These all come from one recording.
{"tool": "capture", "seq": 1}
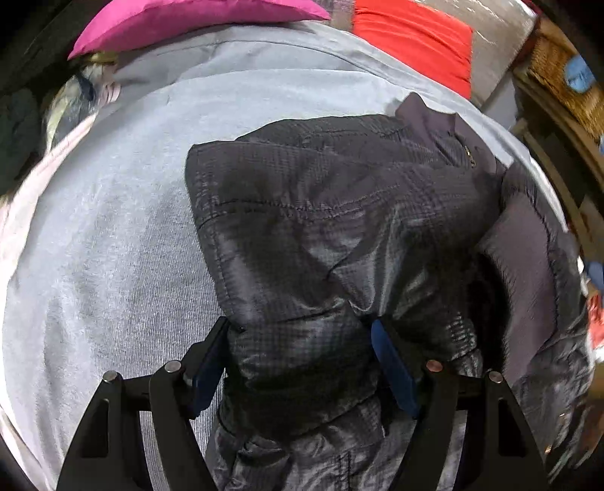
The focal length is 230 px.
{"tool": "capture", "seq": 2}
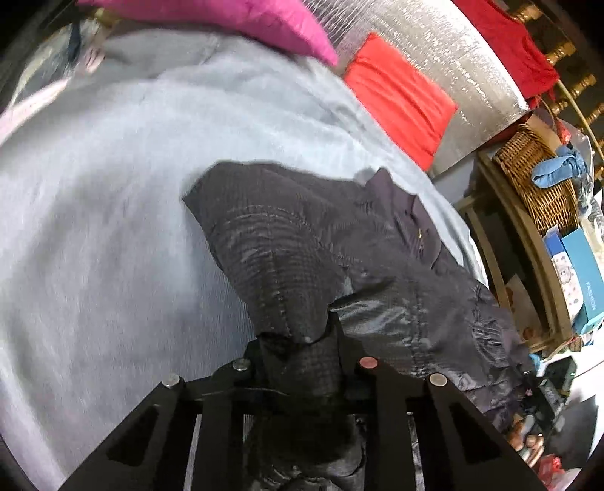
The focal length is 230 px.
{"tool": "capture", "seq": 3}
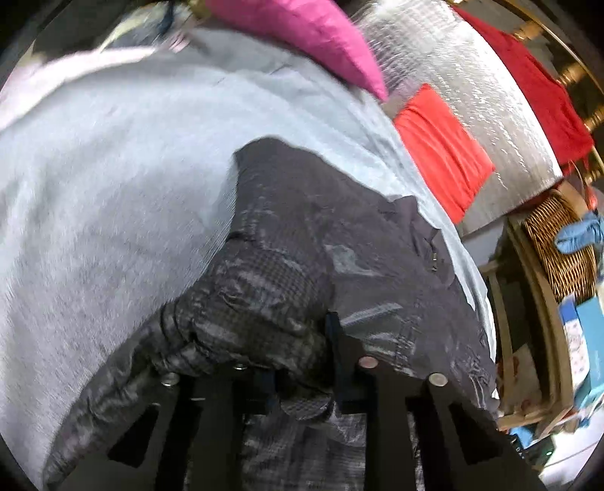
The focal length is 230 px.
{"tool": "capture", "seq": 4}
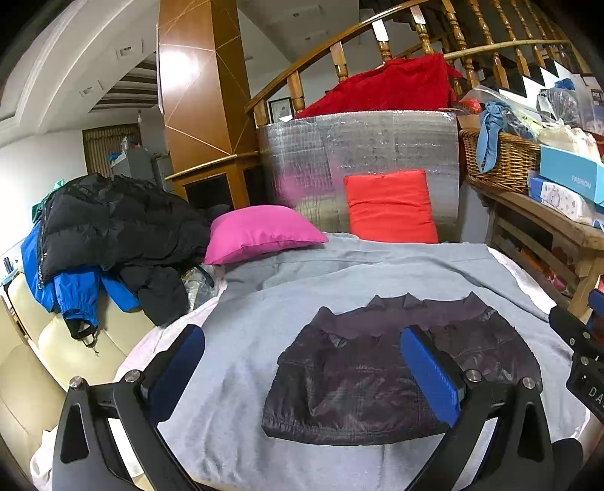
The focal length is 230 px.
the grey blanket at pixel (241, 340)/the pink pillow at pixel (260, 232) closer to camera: the grey blanket
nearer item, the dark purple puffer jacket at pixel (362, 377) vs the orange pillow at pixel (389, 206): the dark purple puffer jacket
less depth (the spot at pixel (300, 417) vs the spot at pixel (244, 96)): the spot at pixel (300, 417)
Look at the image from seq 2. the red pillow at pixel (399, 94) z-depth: 51.4 centimeters
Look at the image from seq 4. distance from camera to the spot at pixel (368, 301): 58.7 centimeters
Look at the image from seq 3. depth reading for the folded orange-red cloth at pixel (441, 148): 57.0 centimeters
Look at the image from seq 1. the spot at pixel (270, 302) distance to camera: 10.2 centimeters
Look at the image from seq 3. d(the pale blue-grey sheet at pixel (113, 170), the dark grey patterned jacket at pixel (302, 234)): 14.4 centimeters
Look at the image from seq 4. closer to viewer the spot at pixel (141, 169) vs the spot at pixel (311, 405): the spot at pixel (311, 405)
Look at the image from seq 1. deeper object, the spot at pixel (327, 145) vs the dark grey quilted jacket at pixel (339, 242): the spot at pixel (327, 145)
